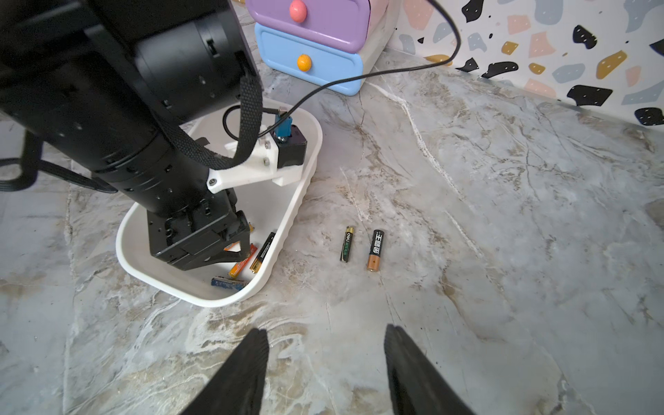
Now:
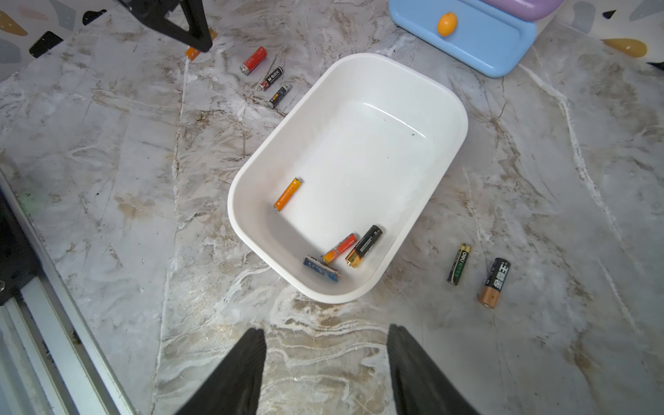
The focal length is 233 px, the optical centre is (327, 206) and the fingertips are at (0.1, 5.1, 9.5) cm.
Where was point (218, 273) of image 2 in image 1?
[126, 322]
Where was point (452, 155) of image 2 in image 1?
[314, 158]
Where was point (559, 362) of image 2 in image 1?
[433, 297]
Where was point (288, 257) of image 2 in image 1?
[196, 283]
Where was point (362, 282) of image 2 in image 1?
[260, 279]
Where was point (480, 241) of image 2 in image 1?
[362, 221]
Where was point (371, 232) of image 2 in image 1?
[269, 238]
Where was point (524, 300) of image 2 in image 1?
[401, 257]
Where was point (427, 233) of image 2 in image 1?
[319, 227]
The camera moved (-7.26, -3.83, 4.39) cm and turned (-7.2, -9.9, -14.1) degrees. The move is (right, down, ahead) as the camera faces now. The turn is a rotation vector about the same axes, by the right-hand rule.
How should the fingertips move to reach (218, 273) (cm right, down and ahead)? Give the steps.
In image 1: (126, 322)
Lens distortion: small
With the camera's turn undone = (126, 322) rotated by (7.2, 9.9, 14.1) degrees = (178, 237)
Disparity in x = 178 − 218 = -40 px
Pixels from centre = 178 − 327 = -149 px
Depth = (focal length × move right − pixels from centre × move ahead) / disparity = (233 × (-7.26) − (-149) × 4.39) / (-40) = (-1691.58 − (-654.11)) / (-40) = -1037.47 / (-40) = 25.9 cm
Right of the camera ≈ -12.1 cm
Down from the camera ≈ 7.0 cm
From the fingertips = (right, down, depth) − fingertips = (-12.1, 7.0, 25.9) − (0.1, 5.1, 9.5) = (-12.2, 1.9, 16.4) cm
Would the fingertips close on that exact spot? no
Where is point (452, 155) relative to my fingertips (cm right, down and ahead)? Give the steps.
In image 1: (314, 158)
Lens distortion: small
With the camera's turn undone = (314, 158) rotated by (7.2, 9.9, 14.1) degrees = (371, 129)
Disparity in x = 371 − 452 = -81 px
Pixels from centre = 371 − 327 = 44 px
Depth = (focal length × move right − pixels from centre × move ahead) / disparity = (233 × (-7.26) − 44 × 4.39) / (-81) = (-1691.58 − 193.16) / (-81) = -1884.74 / (-81) = 23.3 cm
Right of the camera ≈ 12.6 cm
Down from the camera ≈ -4.7 cm
From the fingertips = (right, down, depth) − fingertips = (12.6, -4.7, 23.3) − (0.1, 5.1, 9.5) = (12.5, -9.8, 13.8) cm
Would the fingertips close on that exact spot? no
